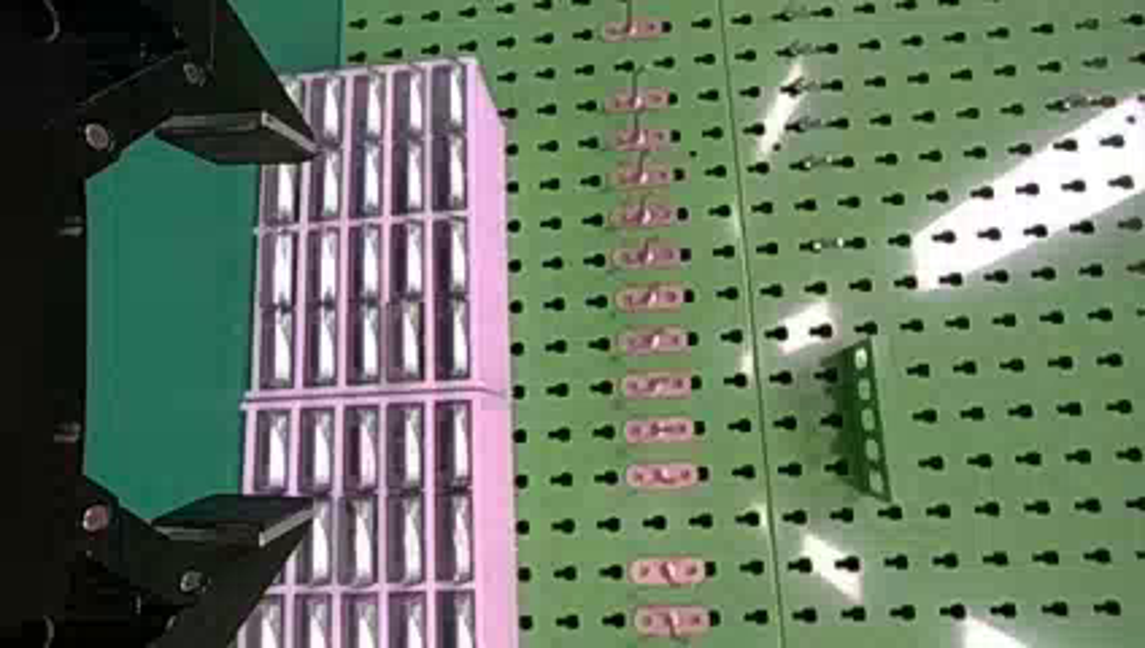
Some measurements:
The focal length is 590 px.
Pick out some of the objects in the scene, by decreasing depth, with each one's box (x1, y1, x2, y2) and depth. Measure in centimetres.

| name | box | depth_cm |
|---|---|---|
| pink pegboard hook | [602, 0, 667, 43] | 72.0 |
| pink pegboard hook | [613, 111, 670, 151] | 70.8 |
| pink pegboard hook | [605, 65, 670, 113] | 70.4 |
| pink pegboard hook | [613, 151, 672, 189] | 69.9 |
| pink pegboard hook | [613, 194, 675, 230] | 69.0 |
| pink pegboard hook | [613, 238, 683, 270] | 68.1 |
| pink pegboard hook | [616, 284, 686, 313] | 67.1 |
| pink pegboard hook | [618, 327, 689, 356] | 66.4 |
| pink pegboard hook | [624, 373, 691, 400] | 65.6 |
| pink pegboard hook | [624, 418, 694, 443] | 64.5 |
| pink pegboard hook | [627, 462, 699, 489] | 63.4 |
| green pegboard | [343, 0, 1145, 648] | 62.7 |
| pink pegboard hook | [629, 556, 708, 586] | 61.4 |
| pink pegboard hook | [635, 605, 710, 637] | 61.1 |

